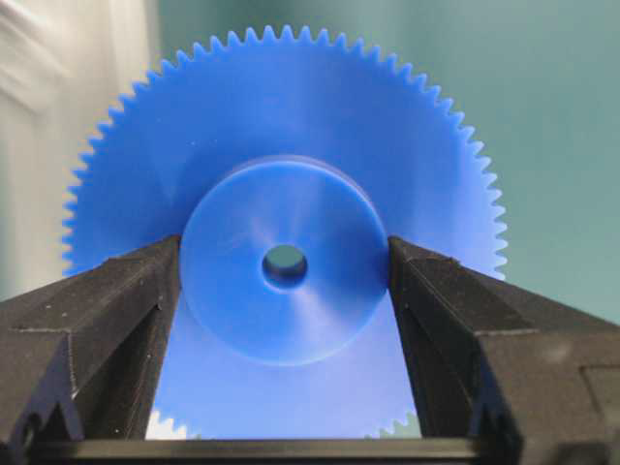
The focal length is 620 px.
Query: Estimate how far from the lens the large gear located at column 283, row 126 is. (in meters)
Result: Around 0.161 m.
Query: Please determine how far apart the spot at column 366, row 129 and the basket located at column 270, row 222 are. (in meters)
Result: I can't see the basket here.
